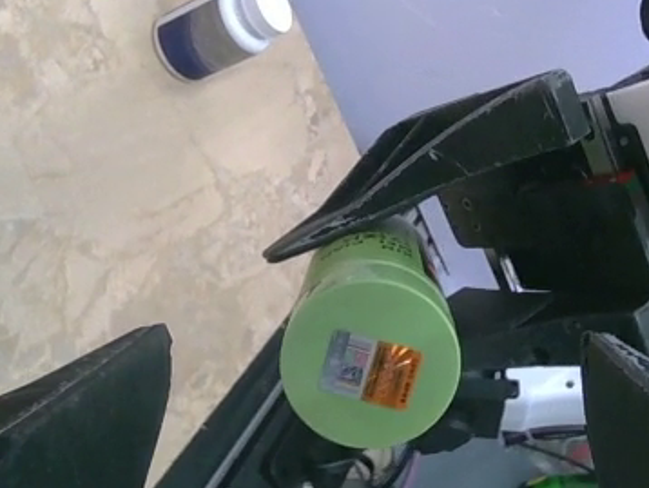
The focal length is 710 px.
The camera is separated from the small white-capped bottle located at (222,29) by 47.1 centimetres.
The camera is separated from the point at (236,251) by 52.0 centimetres.
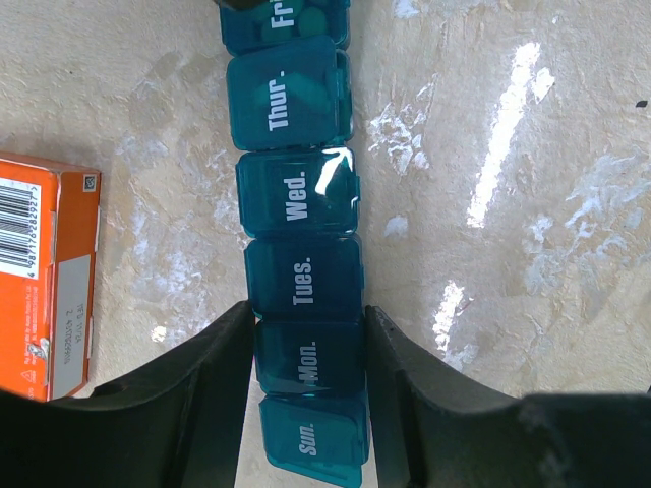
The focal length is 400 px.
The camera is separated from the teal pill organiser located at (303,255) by 13.0 centimetres.
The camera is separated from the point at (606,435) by 3.1 centimetres.
